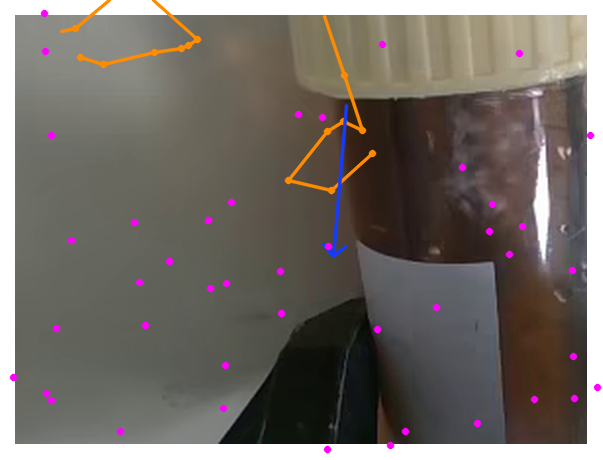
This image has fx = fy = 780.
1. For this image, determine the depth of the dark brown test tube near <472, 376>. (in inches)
I'd say 3.2 in.
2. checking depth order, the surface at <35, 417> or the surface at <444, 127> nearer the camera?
The surface at <444, 127> is the nearer one.
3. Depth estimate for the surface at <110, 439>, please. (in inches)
Looks like 4.2 in.
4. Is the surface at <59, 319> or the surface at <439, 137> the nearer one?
The surface at <439, 137>, it seems.
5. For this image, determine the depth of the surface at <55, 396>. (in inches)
The surface at <55, 396> sits about 4.1 in away.
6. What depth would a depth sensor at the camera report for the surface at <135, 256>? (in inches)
Somewhere near 3.9 in.
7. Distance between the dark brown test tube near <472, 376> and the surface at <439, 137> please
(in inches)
Roughly 1.0 in.
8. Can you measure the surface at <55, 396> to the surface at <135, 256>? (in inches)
Best guess: 0.9 in.
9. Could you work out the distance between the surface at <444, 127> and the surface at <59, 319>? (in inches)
Looks like 2.1 in.
